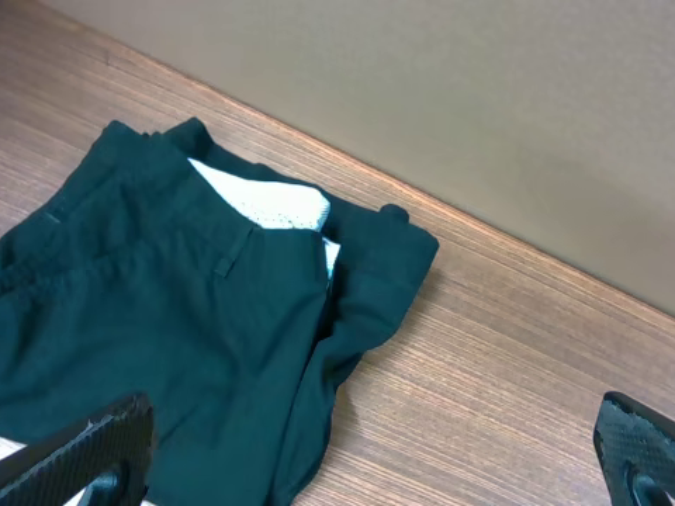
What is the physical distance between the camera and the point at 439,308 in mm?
399

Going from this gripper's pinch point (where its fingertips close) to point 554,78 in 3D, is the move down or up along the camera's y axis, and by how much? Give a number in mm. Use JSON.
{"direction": "up", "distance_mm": 148}

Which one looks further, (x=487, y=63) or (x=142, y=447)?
(x=487, y=63)

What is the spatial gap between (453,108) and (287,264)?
0.175 metres

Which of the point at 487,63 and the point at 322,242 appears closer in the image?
the point at 487,63

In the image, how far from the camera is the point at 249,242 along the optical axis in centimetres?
36.6

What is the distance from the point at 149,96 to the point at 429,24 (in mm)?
309

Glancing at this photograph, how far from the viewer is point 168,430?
11.94 inches

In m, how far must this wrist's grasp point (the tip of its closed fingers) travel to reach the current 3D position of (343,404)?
0.275

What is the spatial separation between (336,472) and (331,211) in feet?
0.694

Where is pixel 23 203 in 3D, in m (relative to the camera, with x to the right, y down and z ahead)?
(-0.268, -0.043, 0.415)

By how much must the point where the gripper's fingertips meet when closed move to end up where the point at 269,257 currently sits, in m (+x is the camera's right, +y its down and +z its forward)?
(-0.056, -0.030, 0.238)

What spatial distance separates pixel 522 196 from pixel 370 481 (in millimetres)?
264

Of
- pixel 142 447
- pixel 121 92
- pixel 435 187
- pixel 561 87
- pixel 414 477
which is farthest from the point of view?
pixel 121 92

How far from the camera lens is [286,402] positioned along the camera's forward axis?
0.302 meters

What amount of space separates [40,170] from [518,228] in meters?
0.441

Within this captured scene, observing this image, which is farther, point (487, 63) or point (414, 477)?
point (414, 477)

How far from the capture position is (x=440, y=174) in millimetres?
421

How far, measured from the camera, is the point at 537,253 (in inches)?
17.08

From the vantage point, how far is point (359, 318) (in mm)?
348

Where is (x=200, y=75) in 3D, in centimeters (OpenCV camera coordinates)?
(-14.0, -18.3, 48.3)

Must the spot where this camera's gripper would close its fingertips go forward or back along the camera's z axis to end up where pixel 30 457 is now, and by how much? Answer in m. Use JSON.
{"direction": "back", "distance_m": 0.025}

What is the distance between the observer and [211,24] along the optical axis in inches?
16.11

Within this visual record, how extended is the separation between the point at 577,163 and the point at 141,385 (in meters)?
0.349

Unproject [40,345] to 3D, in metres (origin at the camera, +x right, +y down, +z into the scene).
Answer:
(-0.193, 0.060, 0.314)

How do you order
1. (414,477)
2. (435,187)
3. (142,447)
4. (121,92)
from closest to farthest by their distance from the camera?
(142,447)
(414,477)
(435,187)
(121,92)

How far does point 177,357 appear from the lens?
1.064 feet
